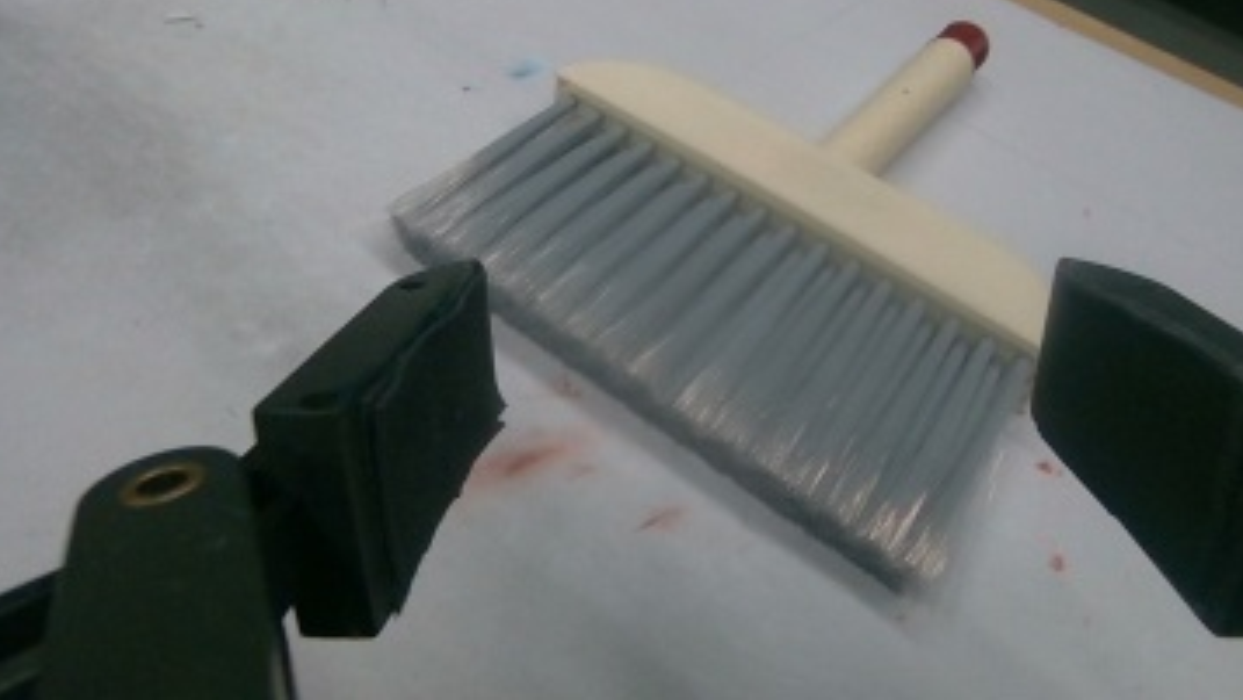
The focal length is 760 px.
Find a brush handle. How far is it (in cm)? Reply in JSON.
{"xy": [924, 85], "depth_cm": 26.9}
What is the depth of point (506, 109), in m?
0.241
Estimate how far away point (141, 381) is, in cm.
15.1
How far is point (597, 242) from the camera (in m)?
0.190
